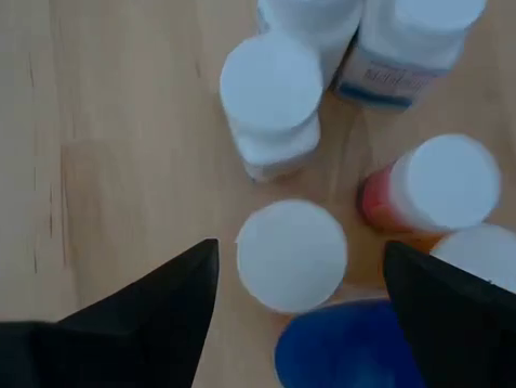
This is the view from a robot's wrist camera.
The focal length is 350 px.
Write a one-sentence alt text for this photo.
A black gripper reaches over a group of white-capped bottles and a blue object on a wooden surface.
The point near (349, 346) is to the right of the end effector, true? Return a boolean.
True
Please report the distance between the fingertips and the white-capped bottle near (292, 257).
0.031 metres.
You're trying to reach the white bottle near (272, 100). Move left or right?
Left.
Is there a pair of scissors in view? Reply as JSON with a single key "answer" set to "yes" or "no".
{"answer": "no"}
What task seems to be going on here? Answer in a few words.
Picking up a bottle
